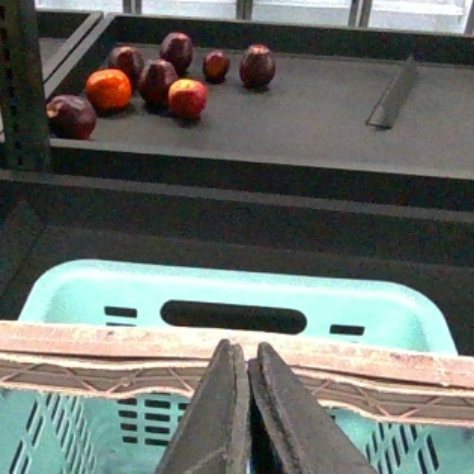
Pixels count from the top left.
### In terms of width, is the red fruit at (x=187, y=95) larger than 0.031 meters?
Yep.

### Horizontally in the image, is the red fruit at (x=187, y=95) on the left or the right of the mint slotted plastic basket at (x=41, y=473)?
Right.

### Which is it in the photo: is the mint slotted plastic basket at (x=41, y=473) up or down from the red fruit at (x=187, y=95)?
Down.

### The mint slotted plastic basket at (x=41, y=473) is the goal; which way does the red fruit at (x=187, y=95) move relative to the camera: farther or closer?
Closer.

